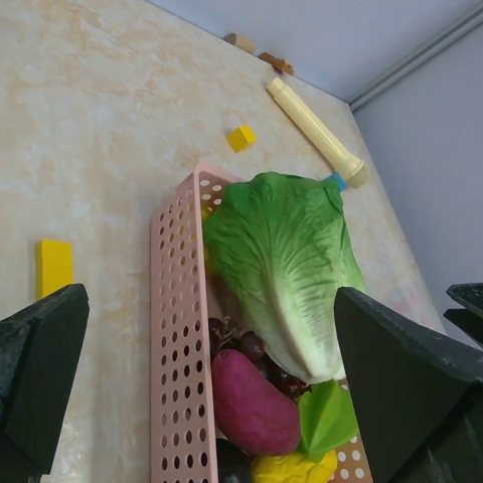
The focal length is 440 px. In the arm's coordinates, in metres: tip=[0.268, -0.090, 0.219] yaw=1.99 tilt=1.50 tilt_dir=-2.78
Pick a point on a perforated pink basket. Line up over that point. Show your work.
Perforated pink basket: at (183, 306)
Spot straight below the gripper: (14, 411)
Offset right in the image ≈ 0.091 m
Offset up in the image ≈ 0.082 m
Image right, in the arm's axes = (cos(yaw), sin(yaw)) = (cos(1.99), sin(1.99)) = (-0.407, 0.913)
Image up, in the arm's axes = (-sin(yaw), cos(yaw)) = (-0.913, -0.407)
Move = offset right × image right + offset up × image up = 0.091 × (-0.407, 0.913) + 0.082 × (-0.913, -0.407) = (-0.112, 0.050) m
New position = tip + move = (0.268, -0.090) + (-0.112, 0.050) = (0.156, -0.040) m
Length of the move = √((-0.112)² + 0.050²) = 0.123 m
Lined up before moving (within 0.02 m)? 0.123 ≥ 0.02, so no
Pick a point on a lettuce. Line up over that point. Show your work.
Lettuce: at (276, 228)
Spot straight below the gripper: (14, 411)
Offset right in the image ≈ 0.131 m
Offset up in the image ≈ 0.137 m
Image right, in the arm's axes = (cos(yaw), sin(yaw)) = (cos(1.99), sin(1.99)) = (-0.407, 0.913)
Image up, in the arm's axes = (-sin(yaw), cos(yaw)) = (-0.913, -0.407)
Move = offset right × image right + offset up × image up = 0.131 × (-0.407, 0.913) + 0.137 × (-0.913, -0.407) = (-0.178, 0.064) m
New position = tip + move = (0.268, -0.090) + (-0.178, 0.064) = (0.090, -0.026) m
Length of the move = √((-0.178)² + 0.064²) = 0.189 m
Lined up before moving (within 0.02 m)? 0.189 ≥ 0.02, so no
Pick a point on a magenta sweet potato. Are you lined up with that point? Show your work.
Magenta sweet potato: at (258, 418)
Spot straight below the gripper: (14, 411)
Offset right in the image ≈ 0.136 m
Offset up in the image ≈ 0.001 m
Image right, in the arm's axes = (cos(yaw), sin(yaw)) = (cos(1.99), sin(1.99)) = (-0.407, 0.913)
Image up, in the arm's axes = (-sin(yaw), cos(yaw)) = (-0.913, -0.407)
Move = offset right × image right + offset up × image up = 0.136 × (-0.407, 0.913) + 0.001 × (-0.913, -0.407) = (-0.056, 0.124) m
New position = tip + move = (0.268, -0.090) + (-0.056, 0.124) = (0.212, 0.034) m
Length of the move = √((-0.056)² + 0.124²) = 0.136 m
Lined up (within 0.02 m)? 0.136 ≥ 0.02, so no
